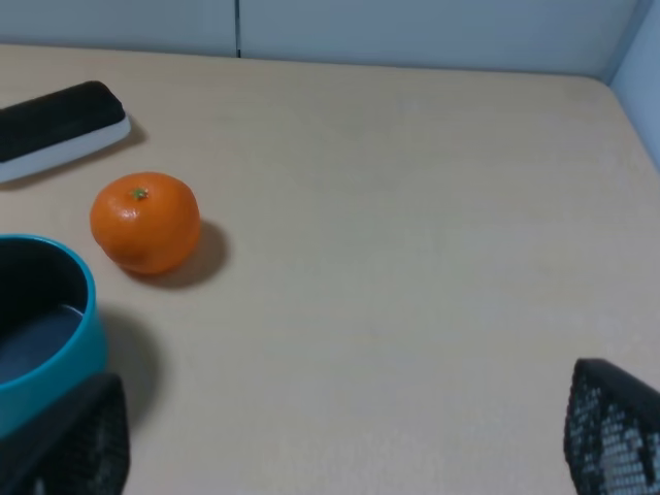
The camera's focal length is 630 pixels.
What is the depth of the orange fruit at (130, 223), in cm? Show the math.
True size ≈ 7.4 cm
Edge pixels: (91, 223), (200, 223)
Size in pixels = 200 − 91 = 109 px
Distance from the camera = focal length × true size / size in pixels = 630 × 7.4 / 109 = 42.8 cm
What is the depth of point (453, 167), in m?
0.576
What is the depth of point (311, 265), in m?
0.488
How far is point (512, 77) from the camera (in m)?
0.692
